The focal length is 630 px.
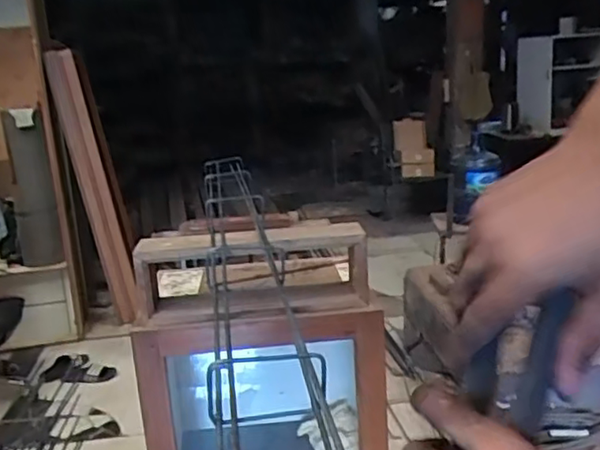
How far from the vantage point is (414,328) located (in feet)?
9.357

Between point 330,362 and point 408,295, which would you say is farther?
point 408,295

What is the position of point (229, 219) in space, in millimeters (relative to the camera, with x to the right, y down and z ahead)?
(-331, -28, 2955)

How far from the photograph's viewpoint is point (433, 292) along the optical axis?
2.548 meters

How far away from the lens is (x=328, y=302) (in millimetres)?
1263

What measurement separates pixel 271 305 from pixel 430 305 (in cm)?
144.2

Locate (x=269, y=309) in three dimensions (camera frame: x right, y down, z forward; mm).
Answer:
(-61, 170, 1262)

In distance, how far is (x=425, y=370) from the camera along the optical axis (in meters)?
2.793

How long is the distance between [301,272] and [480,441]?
1.218 metres

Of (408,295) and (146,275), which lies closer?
(146,275)

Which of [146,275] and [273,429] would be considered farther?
[273,429]

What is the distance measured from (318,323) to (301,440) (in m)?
0.552

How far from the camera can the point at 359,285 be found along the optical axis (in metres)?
1.241

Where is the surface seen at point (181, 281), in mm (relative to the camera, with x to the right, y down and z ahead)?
(-285, 136, 1520)

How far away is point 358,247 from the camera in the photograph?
123.4cm

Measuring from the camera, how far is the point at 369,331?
1.273 meters

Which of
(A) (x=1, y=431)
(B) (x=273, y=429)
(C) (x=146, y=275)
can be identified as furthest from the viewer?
(A) (x=1, y=431)

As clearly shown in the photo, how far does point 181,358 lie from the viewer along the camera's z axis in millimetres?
1244

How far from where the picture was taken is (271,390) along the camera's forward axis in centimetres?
129.0

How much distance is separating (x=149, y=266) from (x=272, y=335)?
0.915 ft

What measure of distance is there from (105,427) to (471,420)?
267.1 centimetres

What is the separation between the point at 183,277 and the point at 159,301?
0.838 ft

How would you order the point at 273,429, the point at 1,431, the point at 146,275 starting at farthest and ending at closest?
the point at 1,431 > the point at 273,429 > the point at 146,275
